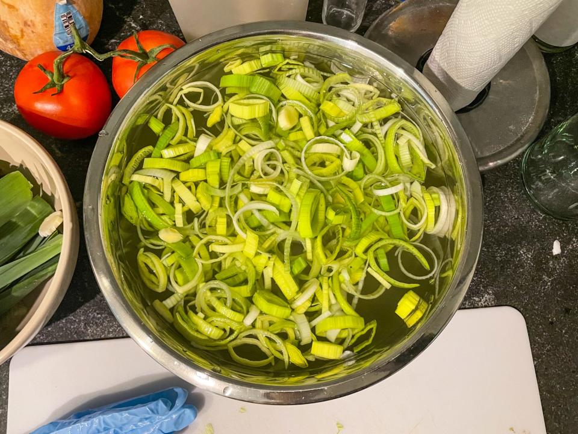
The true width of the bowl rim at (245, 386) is 28 centimetres.
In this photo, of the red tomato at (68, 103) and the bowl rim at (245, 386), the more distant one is the red tomato.
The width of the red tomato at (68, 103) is 8 centimetres.
